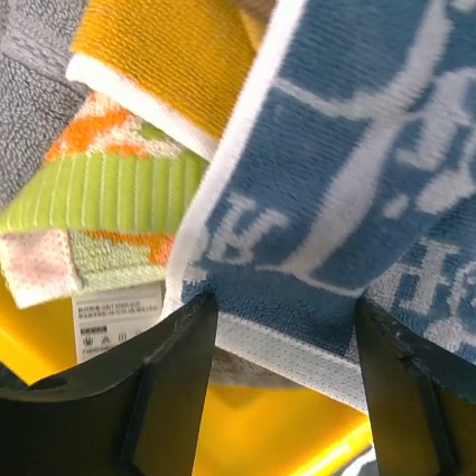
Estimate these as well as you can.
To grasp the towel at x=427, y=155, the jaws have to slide right.
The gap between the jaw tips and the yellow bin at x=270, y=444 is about seven centimetres.
